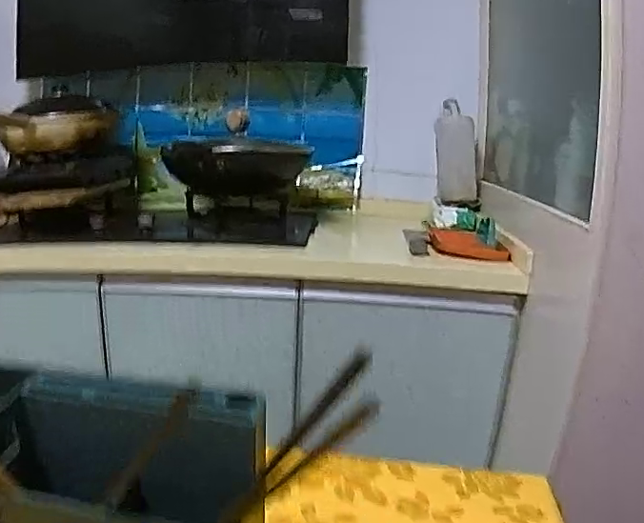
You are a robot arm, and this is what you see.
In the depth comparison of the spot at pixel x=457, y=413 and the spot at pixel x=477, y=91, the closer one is the spot at pixel x=457, y=413.
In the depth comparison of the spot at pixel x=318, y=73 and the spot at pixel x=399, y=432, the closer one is the spot at pixel x=399, y=432.
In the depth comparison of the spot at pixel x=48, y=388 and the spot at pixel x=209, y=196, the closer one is the spot at pixel x=48, y=388.
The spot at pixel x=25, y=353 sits 1061 mm from the camera.
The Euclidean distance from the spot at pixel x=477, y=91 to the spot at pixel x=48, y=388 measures 1369 mm.
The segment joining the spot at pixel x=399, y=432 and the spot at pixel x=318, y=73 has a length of 915 mm.
